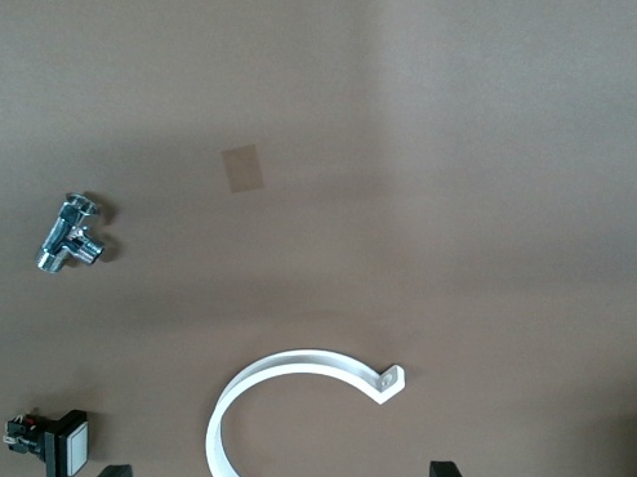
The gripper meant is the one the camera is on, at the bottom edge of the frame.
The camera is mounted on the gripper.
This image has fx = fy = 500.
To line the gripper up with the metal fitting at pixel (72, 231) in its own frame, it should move 6.3 inches to the left and 3.3 inches up.
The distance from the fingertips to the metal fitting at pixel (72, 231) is 10.4 inches.
